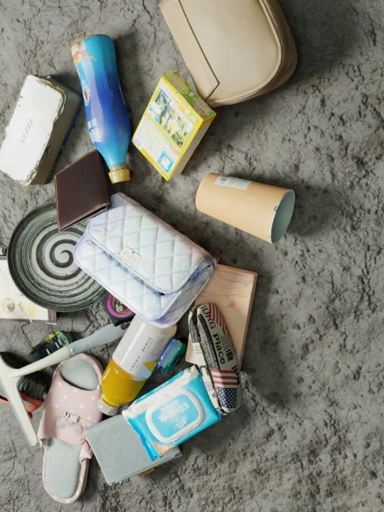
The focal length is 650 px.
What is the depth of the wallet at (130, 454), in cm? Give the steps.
Edges: (105, 480), (178, 447)
True size ≈ 13.0 cm
Size in pixels = √((178 − 105)² + (480 − 447)²) = 80 px
Distance from the camera = focal length × true size ÷ size in pixels = 650 × 13.0 ÷ 80 = 105.6 cm
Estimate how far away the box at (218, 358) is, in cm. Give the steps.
Edges: (198, 304), (233, 412)
True size ≈ 16.4 cm
Size in pixels = √((233 − 198)² + (412 − 304)²) = 114 px
Distance from the camera = focal length × true size ÷ size in pixels = 650 × 16.4 ÷ 114 = 93.5 cm
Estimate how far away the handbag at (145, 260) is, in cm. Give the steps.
Edges: (87, 220), (195, 297)
True size ≈ 19.6 cm
Size in pixels = √((195 − 87)² + (297 − 220)²) = 133 px
Distance from the camera = focal length × true size ÷ size in pixels = 650 × 19.6 ÷ 133 = 95.8 cm
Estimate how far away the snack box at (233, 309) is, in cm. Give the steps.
Edges: (218, 263), (199, 363)
True size ≈ 15.2 cm
Size in pixels = √((218 − 199)² + (363 − 263)²) = 102 px
Distance from the camera = focal length × true size ÷ size in pixels = 650 × 15.2 ÷ 102 = 96.9 cm
